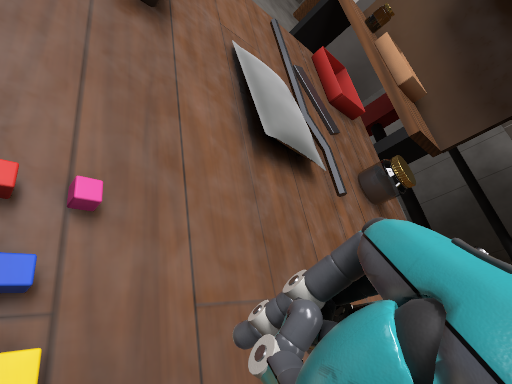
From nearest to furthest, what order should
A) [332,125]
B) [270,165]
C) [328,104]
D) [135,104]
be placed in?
[135,104] → [270,165] → [332,125] → [328,104]

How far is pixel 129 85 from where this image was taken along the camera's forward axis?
0.369 m

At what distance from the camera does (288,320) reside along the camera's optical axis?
83 millimetres

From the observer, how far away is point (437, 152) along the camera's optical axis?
5.112 feet

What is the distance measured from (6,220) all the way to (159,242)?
122 millimetres

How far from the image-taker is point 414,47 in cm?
176.8

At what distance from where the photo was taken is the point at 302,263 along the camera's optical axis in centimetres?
45.1

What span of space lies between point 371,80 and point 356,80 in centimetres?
17.4

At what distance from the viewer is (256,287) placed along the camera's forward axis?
0.364 meters

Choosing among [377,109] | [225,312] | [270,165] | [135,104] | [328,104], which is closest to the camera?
[225,312]

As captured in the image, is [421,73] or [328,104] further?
[421,73]

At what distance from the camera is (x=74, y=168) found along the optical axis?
0.274 meters

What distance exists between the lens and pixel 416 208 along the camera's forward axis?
85.88 inches

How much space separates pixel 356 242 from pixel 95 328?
228 millimetres

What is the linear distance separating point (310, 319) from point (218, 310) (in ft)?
0.830

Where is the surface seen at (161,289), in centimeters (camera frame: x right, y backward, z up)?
(-8.9, -28.0, -9.2)

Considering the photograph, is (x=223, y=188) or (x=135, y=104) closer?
(x=135, y=104)

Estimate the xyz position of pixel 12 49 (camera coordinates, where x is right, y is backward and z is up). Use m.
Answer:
(-0.233, -0.285, 0.136)

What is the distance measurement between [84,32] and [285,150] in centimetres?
36.0

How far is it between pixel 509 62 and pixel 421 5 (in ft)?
2.176

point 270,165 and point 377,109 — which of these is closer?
point 270,165

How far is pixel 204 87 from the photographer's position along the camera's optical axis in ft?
1.580

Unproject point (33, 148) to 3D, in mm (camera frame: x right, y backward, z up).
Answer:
(-192, -257, 38)
